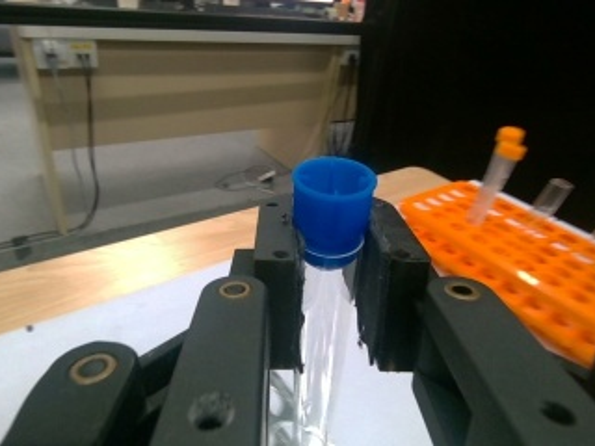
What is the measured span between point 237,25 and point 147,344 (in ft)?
4.146

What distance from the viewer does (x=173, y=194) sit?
5.881 feet

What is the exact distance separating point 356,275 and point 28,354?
26.9 cm

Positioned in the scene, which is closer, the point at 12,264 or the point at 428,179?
the point at 428,179

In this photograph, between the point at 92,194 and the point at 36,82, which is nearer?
the point at 36,82

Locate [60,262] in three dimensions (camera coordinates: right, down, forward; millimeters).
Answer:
(-226, 38, 372)

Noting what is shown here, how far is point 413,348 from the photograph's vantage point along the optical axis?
0.271 ft

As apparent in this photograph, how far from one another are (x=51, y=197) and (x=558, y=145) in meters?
1.598

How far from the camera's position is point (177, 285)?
0.343 m

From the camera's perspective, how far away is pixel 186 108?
1.493 m

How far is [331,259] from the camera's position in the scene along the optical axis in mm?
94

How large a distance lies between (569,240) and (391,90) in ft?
3.659

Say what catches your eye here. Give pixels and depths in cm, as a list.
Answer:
- blue cap (333, 205): 8.6 cm

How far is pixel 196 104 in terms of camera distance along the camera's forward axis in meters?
1.502

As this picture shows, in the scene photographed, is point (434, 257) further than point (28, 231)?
No

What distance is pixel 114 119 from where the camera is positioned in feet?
4.475

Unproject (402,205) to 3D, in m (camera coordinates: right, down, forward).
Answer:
(0.108, -0.018, 0.423)

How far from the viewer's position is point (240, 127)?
65.44 inches
